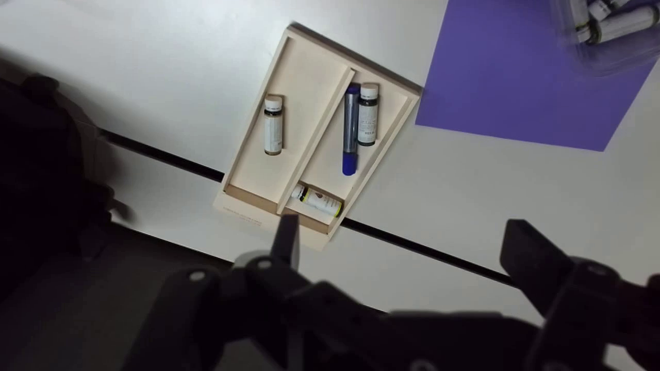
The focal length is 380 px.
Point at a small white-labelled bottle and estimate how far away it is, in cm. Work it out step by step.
Location: (368, 115)
Edge pixels: (366, 146), (369, 83)
Size in pixels = √((369 - 366)² + (146 - 83)²) = 63 px
Real size ≈ 8.0 cm
Depth = focal length · real size / size in pixels = 380 · 8.0 / 63 = 48.3 cm
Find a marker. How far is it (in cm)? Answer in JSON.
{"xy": [351, 126], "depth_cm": 49.6}
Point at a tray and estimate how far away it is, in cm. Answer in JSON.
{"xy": [315, 66], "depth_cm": 47.2}
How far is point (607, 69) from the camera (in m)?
0.45
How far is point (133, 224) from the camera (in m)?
0.63
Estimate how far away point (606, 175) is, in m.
0.53
